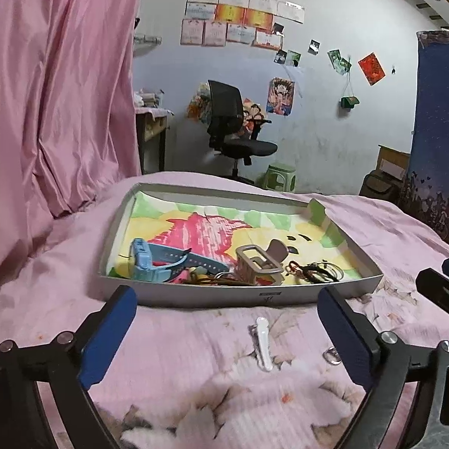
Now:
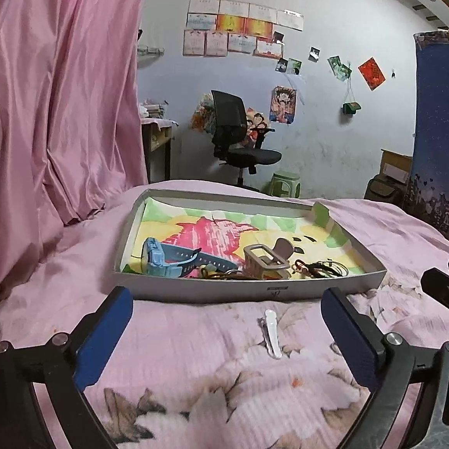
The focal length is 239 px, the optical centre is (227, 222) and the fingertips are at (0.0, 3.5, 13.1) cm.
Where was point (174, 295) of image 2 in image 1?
[161, 300]
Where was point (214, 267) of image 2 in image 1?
[204, 269]
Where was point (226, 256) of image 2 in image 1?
[218, 256]
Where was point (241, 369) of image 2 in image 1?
[229, 384]
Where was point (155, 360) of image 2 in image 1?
[141, 371]
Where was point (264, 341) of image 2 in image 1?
[254, 351]
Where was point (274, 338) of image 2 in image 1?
[265, 349]
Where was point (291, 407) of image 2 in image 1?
[280, 424]
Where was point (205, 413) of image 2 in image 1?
[192, 429]
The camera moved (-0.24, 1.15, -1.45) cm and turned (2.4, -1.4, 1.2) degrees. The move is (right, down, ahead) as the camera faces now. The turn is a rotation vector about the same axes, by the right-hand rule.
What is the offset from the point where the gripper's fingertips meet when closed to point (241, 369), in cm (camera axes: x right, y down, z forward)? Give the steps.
In image 1: (229, 384)
Lens distortion: too large to triangulate
Estimated depth ≈ 14.7 cm
Right of the camera ≈ 1.0 cm
Down from the camera ≈ 10.5 cm
Offset = (right, down, depth) − fingertips = (1.0, 10.5, 14.7) − (0.0, 3.5, 13.1) = (1.0, 7.0, 1.6) cm
If I closed now, would that point be between the fingertips? no
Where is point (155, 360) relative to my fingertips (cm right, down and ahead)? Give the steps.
In image 1: (141, 371)
Lens distortion: too large to triangulate
Estimated depth ≈ 14.9 cm
Right of the camera ≈ -5.3 cm
Down from the camera ≈ 10.1 cm
Offset = (right, down, depth) − fingertips = (-5.3, 10.1, 14.9) − (0.0, 3.5, 13.1) = (-5.3, 6.6, 1.8) cm
If I closed now, would that point be between the fingertips? no
